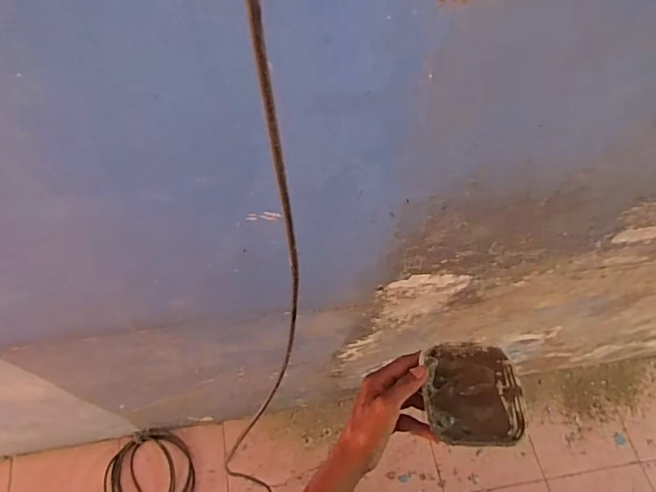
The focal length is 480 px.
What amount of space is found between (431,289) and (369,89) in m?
0.46

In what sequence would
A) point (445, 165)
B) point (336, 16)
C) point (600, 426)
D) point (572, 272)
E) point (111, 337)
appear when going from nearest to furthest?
1. point (336, 16)
2. point (445, 165)
3. point (111, 337)
4. point (572, 272)
5. point (600, 426)

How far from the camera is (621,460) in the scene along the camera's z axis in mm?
1428

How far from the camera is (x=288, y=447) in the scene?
1.36 meters

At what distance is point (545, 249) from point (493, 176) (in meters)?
0.25

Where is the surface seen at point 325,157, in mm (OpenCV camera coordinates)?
(-3, -79, 429)

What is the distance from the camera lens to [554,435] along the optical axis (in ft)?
4.77

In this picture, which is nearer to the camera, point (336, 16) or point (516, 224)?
point (336, 16)

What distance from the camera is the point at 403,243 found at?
24.19 inches

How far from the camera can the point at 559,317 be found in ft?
3.42

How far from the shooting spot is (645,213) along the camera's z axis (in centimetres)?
66.1

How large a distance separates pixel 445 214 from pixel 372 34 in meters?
0.28

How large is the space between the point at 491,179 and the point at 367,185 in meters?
0.14

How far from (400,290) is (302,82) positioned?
46.1 cm

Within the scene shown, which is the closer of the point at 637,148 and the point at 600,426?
the point at 637,148

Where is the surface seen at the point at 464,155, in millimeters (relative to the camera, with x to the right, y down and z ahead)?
(131, -88, 474)

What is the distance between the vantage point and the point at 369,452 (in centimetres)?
51.9

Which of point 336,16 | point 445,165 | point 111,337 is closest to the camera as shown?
point 336,16

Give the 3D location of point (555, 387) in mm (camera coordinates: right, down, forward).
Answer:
(694, 433, 1519)

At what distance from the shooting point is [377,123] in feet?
1.35

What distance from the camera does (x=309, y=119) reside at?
38.4 cm

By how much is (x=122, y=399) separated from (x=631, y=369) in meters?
1.48

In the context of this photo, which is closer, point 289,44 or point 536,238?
point 289,44
